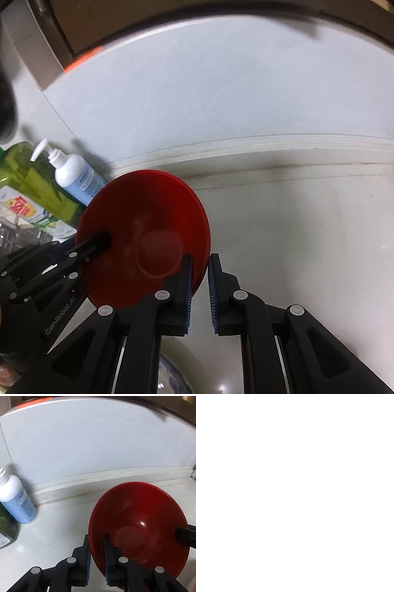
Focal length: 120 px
depth from camera for the spot at pixel (136, 581) Answer: 4.8 cm
Calculate the distance from the white pump bottle at (14, 497) to the glossy red bowl at (139, 522). Answer: 21.1 cm
How far is it from the spot at pixel (136, 460) over to the spot at pixel (139, 477)? Answer: 5.8 cm
For this photo, is the glossy red bowl at (139, 522) or the white pump bottle at (14, 497) closer to the camera? Answer: the glossy red bowl
Which is the more faraway one, the spot at pixel (96, 456) or the spot at pixel (136, 460)? Answer: the spot at pixel (136, 460)
I want to know how far the spot at pixel (154, 480) is from the camera. Answer: 37.8 cm
Please verify whether the lens is less than 10 cm from the spot at pixel (103, 435). Answer yes or no. Answer: no
